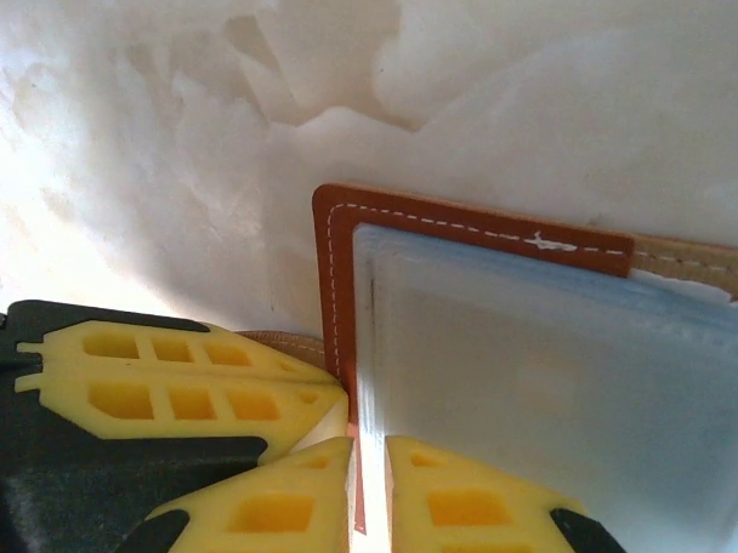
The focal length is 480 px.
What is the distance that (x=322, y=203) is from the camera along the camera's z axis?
0.318 feet

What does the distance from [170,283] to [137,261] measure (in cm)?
1.6

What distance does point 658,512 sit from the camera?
0.079 meters

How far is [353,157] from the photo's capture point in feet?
0.299

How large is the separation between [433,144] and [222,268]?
73 millimetres

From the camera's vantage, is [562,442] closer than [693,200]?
No

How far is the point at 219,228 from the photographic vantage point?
0.123 m

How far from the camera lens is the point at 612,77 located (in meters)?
0.063

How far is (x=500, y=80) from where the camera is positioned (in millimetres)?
71

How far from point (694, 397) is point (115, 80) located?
14.2 centimetres

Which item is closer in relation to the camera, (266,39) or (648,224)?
(648,224)

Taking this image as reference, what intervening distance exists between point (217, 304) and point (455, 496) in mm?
92

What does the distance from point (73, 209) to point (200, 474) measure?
13.1 centimetres

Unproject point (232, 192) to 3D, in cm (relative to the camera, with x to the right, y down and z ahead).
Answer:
(-3.3, -2.0, 11.4)

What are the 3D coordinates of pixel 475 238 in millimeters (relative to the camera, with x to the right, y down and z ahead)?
(18, -6, 81)

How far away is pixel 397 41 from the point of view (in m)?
0.077

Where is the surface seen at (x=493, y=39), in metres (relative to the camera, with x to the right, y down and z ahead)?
(0.018, -0.034, 0.069)

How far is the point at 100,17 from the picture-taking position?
0.377 feet

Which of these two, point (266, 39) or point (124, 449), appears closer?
point (124, 449)

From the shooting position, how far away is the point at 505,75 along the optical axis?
2.76 inches

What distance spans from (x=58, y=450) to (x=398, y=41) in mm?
79
